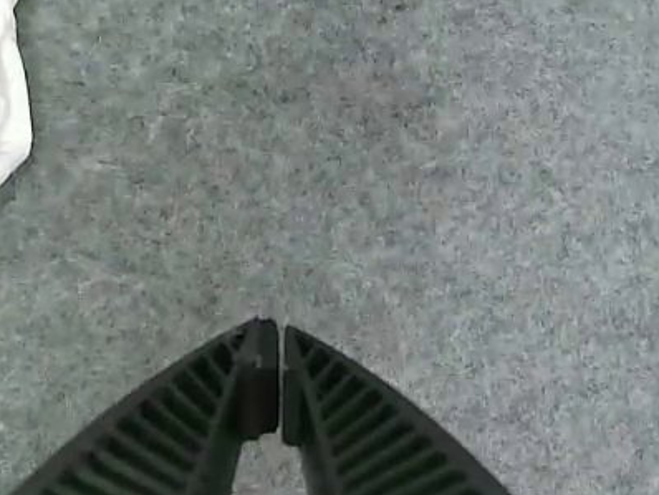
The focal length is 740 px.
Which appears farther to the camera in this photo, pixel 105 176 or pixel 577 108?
pixel 577 108

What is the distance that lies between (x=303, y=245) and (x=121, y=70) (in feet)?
0.276

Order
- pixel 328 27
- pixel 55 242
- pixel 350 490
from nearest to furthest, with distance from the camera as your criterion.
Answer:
1. pixel 350 490
2. pixel 55 242
3. pixel 328 27

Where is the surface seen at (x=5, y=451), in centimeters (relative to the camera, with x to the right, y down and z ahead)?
(-10.0, 6.3, 23.3)

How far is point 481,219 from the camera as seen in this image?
10.82 inches

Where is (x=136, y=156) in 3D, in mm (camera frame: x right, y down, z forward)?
(-64, -30, 245)

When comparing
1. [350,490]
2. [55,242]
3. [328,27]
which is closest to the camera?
[350,490]

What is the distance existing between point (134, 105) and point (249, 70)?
4.0 cm

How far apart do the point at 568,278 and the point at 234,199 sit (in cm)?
12.9

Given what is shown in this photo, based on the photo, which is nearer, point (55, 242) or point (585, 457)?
point (55, 242)

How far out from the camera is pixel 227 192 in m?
0.252

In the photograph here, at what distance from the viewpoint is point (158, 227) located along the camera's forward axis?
0.246 meters

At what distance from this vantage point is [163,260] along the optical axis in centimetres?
24.6

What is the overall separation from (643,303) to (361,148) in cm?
12.6

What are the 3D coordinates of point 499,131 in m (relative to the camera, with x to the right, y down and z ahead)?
(0.064, -0.043, 0.278)

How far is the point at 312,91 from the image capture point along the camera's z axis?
261 mm

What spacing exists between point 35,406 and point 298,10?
0.158 m

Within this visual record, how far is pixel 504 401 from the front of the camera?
0.274 m

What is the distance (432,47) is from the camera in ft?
0.895

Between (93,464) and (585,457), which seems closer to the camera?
(93,464)

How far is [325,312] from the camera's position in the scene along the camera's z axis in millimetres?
259

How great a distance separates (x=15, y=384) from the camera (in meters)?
0.235

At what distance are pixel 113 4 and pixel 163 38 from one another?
0.019 m
